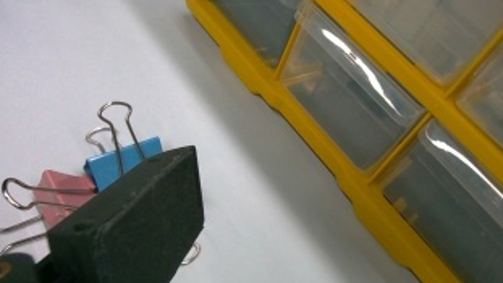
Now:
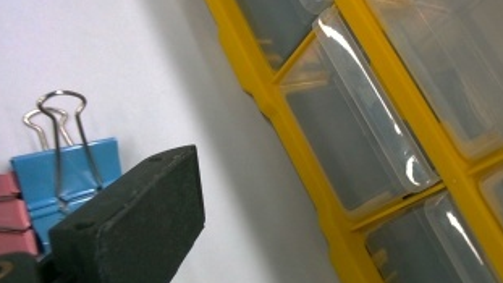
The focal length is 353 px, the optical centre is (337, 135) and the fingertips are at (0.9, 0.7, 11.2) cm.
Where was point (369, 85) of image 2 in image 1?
[353, 53]
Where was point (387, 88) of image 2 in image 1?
[367, 51]
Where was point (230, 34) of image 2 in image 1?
[231, 50]
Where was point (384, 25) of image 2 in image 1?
[352, 2]
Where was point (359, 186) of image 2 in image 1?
[367, 148]
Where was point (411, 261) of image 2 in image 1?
[426, 201]
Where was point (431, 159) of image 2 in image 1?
[414, 96]
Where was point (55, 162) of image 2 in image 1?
[118, 161]
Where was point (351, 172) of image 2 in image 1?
[357, 135]
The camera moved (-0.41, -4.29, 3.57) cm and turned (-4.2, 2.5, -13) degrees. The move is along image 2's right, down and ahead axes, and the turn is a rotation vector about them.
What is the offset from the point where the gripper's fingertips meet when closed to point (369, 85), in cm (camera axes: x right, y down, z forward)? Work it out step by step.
Same point in image 1: (353, 53)
Lens distortion: small
Corrected for the turn = (353, 53) rotated by (4.2, -2.5, 13) degrees = (359, 30)
Shift in y = 30 - 85 = -55 px
Pixels from centre = 30 - 135 = -105 px
Depth = (focal length * move down - pixels from centre * move ahead) / shift = (353 * (-4.29) - (-105) * 3.57) / (-55) = (-1514.37 - (-374.85)) / (-55) = -1139.52 / (-55) = 20.7 cm
Right of the camera = (x - centre x) * depth / focal length = (369 - 337) * 20.7 / 353 = 1.9 cm
Down from the camera = (y - centre y) * depth / focal length = (85 - 135) * 20.7 / 353 = -2.9 cm
From the fingertips = (right, down, depth) - fingertips = (1.9, -2.9, 20.7) - (0.9, 0.7, 11.2) = (1.0, -3.6, 9.5) cm
Between the fingers? no
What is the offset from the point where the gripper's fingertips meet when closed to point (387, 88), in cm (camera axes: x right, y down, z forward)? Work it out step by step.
Same point in image 1: (367, 51)
Lens distortion: small
Corrected for the turn = (367, 51) rotated by (4.2, -2.5, 13) degrees = (373, 31)
Shift in y = 31 - 88 = -57 px
Pixels from centre = 31 - 135 = -104 px
Depth = (focal length * move down - pixels from centre * move ahead) / shift = (353 * (-4.29) - (-104) * 3.57) / (-57) = (-1514.37 - (-371.28)) / (-57) = -1143.09 / (-57) = 20.1 cm
Right of the camera = (x - centre x) * depth / focal length = (387 - 337) * 20.1 / 353 = 2.8 cm
Down from the camera = (y - centre y) * depth / focal length = (88 - 135) * 20.1 / 353 = -2.7 cm
From the fingertips = (right, down, depth) - fingertips = (2.8, -2.7, 20.1) - (0.9, 0.7, 11.2) = (1.9, -3.4, 8.9) cm
Between the fingers? no
